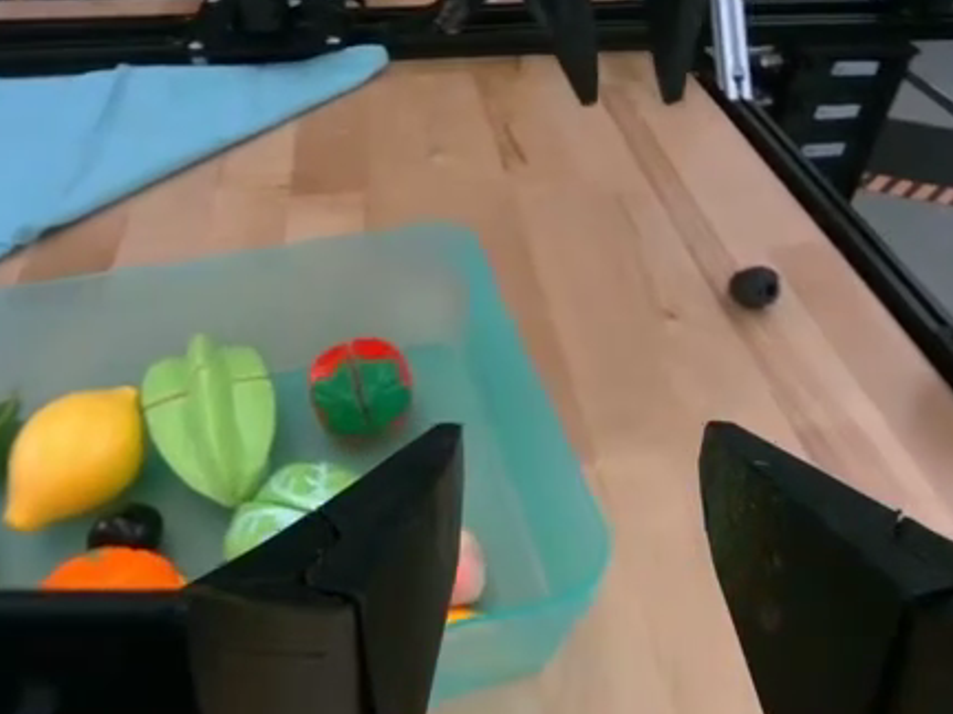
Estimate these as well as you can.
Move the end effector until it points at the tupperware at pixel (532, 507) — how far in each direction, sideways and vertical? 0.4 cm to the left and 10.9 cm down
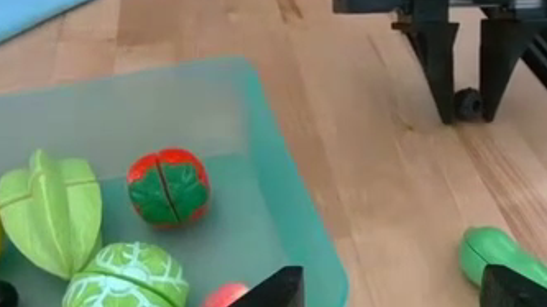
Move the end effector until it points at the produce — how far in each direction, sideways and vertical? 10.3 cm to the left and 6.0 cm down
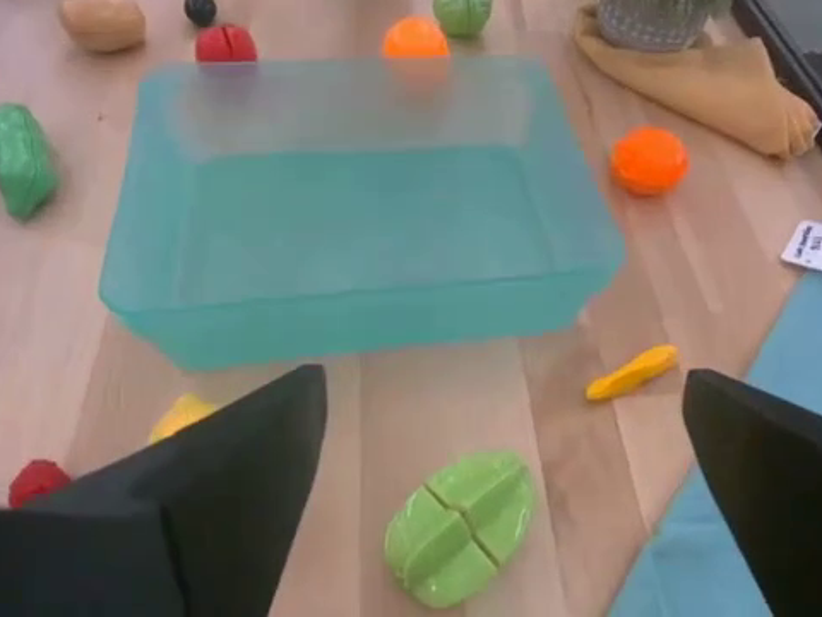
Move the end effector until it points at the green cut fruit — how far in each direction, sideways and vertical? 1.0 cm to the left and 11.2 cm down
